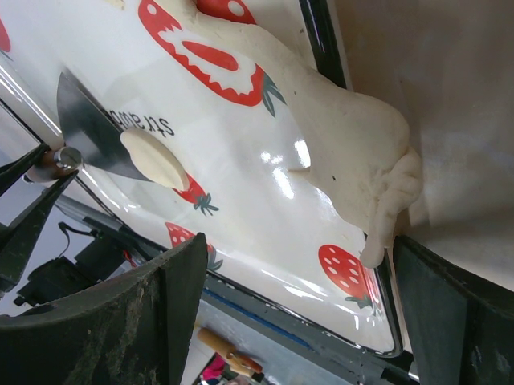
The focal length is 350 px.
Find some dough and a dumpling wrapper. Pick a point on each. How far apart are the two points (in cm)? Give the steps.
Dough: pixel (354, 136), depth ≈ 8.3 cm
Dumpling wrapper: pixel (153, 158), depth ≈ 21.9 cm
Gap in the image plane ≈ 11.0 cm
Depth gap = 21.9 − 8.3 = 13.6 cm
Distance = √(gap in the image plane² + depth gap²) = √(11.0² + 13.6²) = 17.5 cm
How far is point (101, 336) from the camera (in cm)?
7.1
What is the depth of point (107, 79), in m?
0.186
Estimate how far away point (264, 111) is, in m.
0.132
